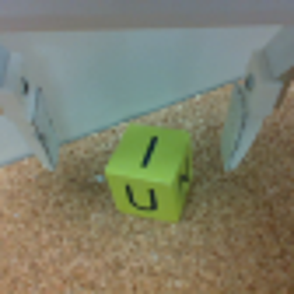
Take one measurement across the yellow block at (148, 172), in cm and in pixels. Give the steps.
True span ≈ 4.2 cm
Edge pixels: (148, 127), (148, 215)
Span in pixels = 215 - 127 = 88 px
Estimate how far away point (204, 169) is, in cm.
19.8
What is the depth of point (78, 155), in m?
0.214
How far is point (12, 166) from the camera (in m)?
0.214
